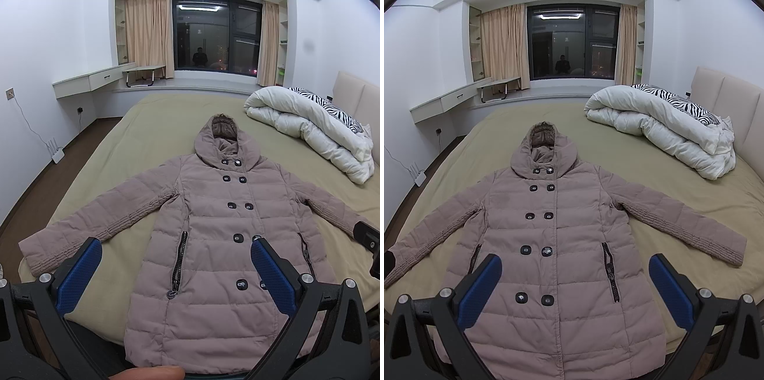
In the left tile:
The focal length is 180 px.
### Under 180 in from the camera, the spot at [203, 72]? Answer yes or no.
yes

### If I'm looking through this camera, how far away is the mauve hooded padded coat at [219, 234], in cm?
That's 46.1 cm.

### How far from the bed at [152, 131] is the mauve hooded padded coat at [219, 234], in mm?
Looks like 676 mm.

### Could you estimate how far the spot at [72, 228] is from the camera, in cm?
43.6 cm, roughly.

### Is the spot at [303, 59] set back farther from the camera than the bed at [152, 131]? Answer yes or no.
yes

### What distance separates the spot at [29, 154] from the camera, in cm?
I'd estimate 121.9 cm.

